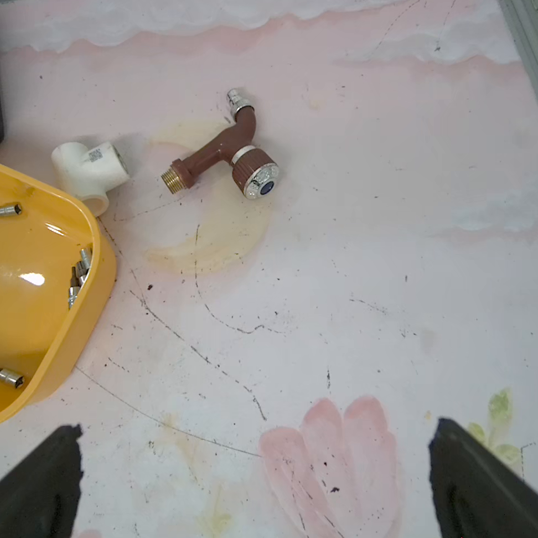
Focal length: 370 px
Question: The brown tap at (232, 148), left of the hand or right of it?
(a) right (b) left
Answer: b

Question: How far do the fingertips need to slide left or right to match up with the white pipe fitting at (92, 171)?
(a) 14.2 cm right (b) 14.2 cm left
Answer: b

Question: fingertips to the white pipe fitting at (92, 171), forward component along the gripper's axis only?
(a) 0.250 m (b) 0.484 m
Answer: a

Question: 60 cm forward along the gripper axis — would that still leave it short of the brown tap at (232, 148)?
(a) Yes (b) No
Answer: b

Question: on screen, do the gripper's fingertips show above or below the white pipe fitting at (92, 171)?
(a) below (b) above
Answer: a

